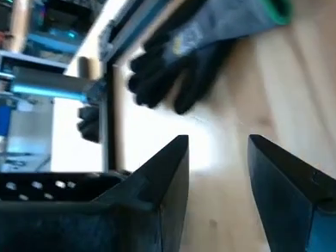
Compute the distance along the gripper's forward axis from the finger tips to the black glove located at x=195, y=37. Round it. 21 cm.
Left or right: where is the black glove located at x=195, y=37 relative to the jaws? Left.
